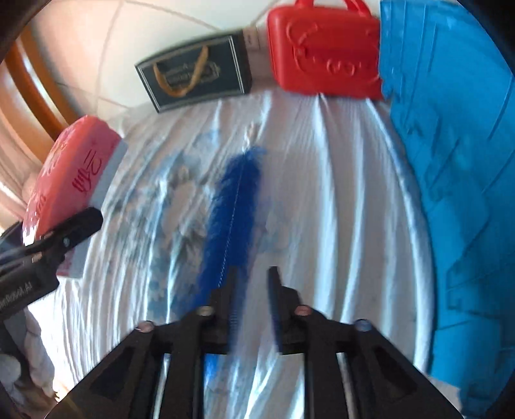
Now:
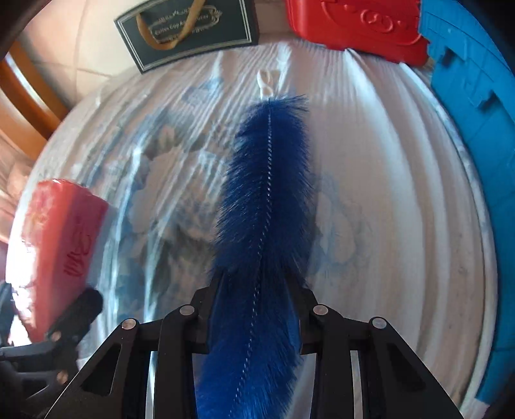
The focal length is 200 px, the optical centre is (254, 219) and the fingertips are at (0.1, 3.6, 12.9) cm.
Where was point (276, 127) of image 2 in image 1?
[246, 173]
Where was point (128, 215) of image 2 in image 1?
[160, 222]
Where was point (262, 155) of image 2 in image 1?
[233, 193]
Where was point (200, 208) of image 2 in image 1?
[205, 220]
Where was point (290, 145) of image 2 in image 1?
[254, 184]
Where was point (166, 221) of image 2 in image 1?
[186, 226]
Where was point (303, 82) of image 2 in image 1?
[276, 131]
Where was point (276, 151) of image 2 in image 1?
[242, 191]
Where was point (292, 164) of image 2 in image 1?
[252, 197]
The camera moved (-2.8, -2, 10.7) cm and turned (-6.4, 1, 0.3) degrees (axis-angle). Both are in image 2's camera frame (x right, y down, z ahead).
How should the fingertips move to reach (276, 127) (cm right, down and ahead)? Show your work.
Match in image 1: (246, 173)
Lens distortion: too large to triangulate
Depth: about 15.2 cm
Right of the camera: about 1.8 cm
Down from the camera: about -7.6 cm
Offset = (right, down, depth) - fingertips = (1.8, -7.6, 15.2) - (0.1, 3.6, 12.9) = (1.7, -11.2, 2.3) cm
Between the fingers? no
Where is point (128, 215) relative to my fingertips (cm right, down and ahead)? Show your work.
Match in image 1: (160, 222)
Lens distortion: too large to triangulate
Depth: about 15.2 cm
Right of the camera: about -11.2 cm
Down from the camera: about -0.4 cm
Offset = (right, down, depth) - fingertips = (-11.2, -0.4, 15.2) - (0.1, 3.6, 12.9) = (-11.3, -4.0, 2.3) cm
Between the fingers? no
